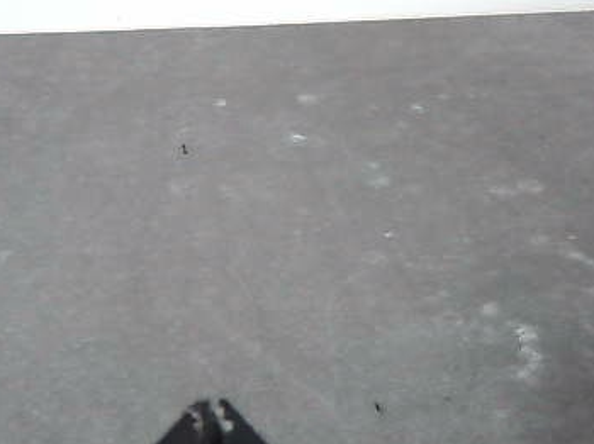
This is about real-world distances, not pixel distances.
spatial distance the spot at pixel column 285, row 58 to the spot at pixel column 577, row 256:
34.2 cm
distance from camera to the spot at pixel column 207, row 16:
74.4 cm
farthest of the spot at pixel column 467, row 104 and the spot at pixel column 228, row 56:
the spot at pixel column 228, row 56
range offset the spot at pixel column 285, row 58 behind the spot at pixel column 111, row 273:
29.4 cm
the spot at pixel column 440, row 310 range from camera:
35.9 cm
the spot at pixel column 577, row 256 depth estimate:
40.6 cm
